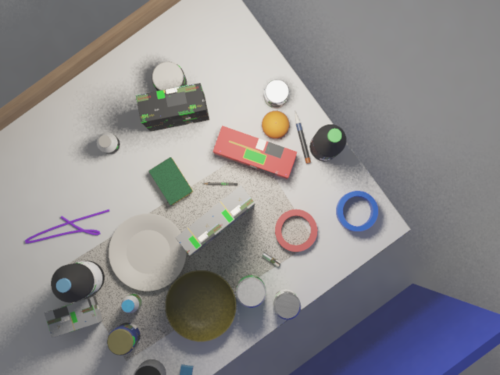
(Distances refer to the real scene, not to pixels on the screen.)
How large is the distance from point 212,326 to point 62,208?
48.6 centimetres

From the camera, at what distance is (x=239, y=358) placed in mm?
3206

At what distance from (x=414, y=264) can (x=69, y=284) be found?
1.509 m

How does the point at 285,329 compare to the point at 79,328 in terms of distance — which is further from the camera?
the point at 285,329

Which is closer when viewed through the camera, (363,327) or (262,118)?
(262,118)

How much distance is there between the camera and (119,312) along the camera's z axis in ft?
7.765

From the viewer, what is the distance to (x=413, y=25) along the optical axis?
3.253 m

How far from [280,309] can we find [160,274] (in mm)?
330

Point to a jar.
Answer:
[168, 76]

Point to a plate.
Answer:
(147,252)

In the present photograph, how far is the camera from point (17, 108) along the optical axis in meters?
2.301

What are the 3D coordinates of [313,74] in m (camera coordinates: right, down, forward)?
(0.222, -0.394, 3.246)

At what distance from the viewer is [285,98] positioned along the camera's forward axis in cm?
229.6

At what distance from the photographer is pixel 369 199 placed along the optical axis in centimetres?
233.1

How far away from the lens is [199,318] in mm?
2362

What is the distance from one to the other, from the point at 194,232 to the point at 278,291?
37.8 centimetres

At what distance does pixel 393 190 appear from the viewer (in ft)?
10.595

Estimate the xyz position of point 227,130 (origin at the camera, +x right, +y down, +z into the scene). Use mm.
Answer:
(-55, -141, 2314)
